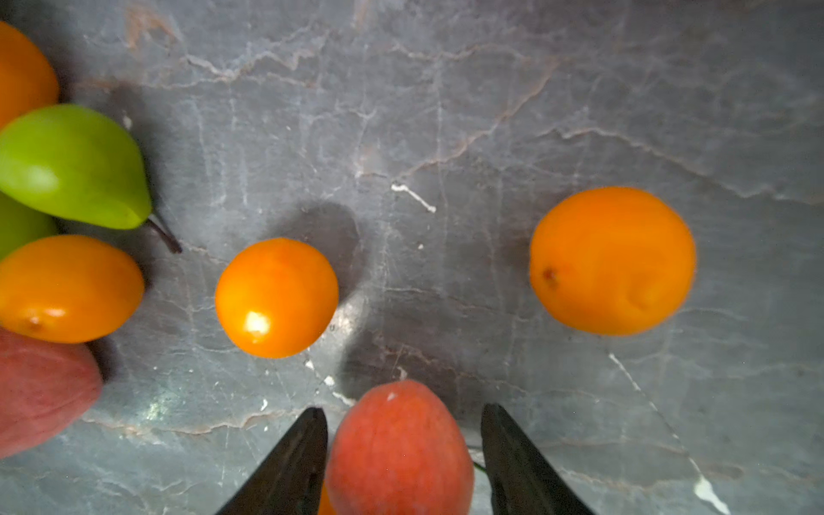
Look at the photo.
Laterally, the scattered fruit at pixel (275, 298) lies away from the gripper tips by 3.3 centimetres to the left.
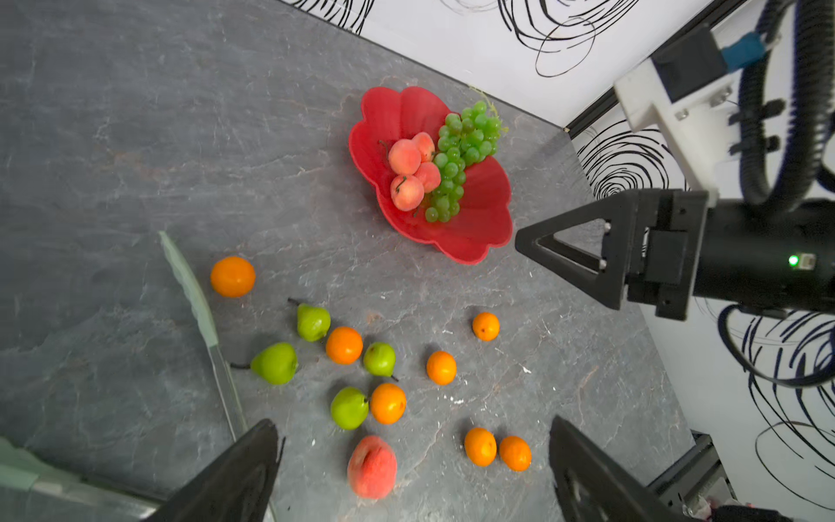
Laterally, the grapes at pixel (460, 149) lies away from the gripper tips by 7.0 centimetres to the right.
